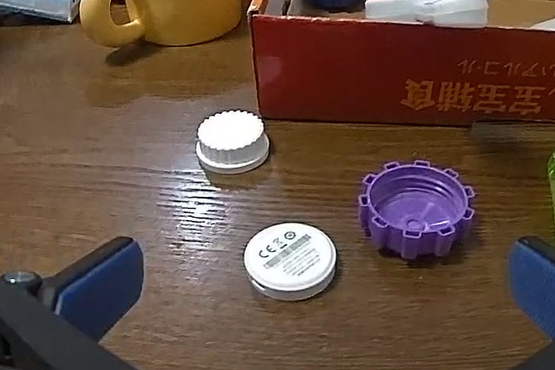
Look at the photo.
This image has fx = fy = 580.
Q: Sweeping your eyes across this photo in one direction, from which side, left or right, should you start so that the purple ridged cap at (x=417, y=211) is seen before the white screw cap at (x=234, y=145)?
A: Right
Q: If you average the pixel positions of the purple ridged cap at (x=417, y=211) and the white screw cap at (x=234, y=145), is the result to the left or right of the white screw cap at (x=234, y=145)?
A: Right
Q: If the robot collected items in top-down order as shown in the photo, which of the white screw cap at (x=234, y=145) or the purple ridged cap at (x=417, y=211) would be collected earlier?
A: The white screw cap
